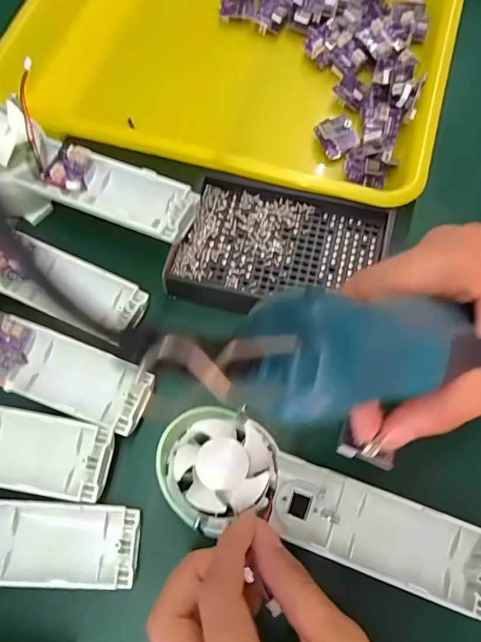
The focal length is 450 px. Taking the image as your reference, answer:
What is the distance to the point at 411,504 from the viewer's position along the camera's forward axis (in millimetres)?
227

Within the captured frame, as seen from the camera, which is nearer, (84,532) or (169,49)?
(84,532)

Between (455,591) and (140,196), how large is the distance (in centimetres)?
29.9

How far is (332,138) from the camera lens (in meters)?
0.37

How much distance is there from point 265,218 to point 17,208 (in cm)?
17.8

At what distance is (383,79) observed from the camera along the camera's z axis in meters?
0.38

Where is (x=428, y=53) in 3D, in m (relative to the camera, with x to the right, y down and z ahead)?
(0.152, -0.212, 0.422)

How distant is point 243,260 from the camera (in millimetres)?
316

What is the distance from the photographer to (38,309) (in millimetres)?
284

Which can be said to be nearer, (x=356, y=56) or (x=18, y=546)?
(x=18, y=546)

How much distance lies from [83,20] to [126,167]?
172 millimetres

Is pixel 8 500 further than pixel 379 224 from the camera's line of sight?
No

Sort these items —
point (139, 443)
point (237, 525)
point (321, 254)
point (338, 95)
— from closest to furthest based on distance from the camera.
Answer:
point (237, 525)
point (139, 443)
point (321, 254)
point (338, 95)

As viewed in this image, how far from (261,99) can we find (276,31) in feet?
0.18

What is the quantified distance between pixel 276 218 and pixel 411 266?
16.1cm

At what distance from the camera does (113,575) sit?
216mm

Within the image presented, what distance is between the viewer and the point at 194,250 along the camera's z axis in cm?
31.7

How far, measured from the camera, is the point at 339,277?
0.31 m

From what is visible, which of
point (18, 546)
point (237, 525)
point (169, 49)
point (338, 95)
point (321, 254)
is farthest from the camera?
point (169, 49)

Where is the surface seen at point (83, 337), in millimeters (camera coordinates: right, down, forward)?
(-97, 11, 275)

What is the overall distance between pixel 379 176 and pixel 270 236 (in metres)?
0.09

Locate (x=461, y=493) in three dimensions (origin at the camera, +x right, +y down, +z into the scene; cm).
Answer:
(13.4, 10.5, 26.8)

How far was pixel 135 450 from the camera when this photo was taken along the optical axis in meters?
0.29
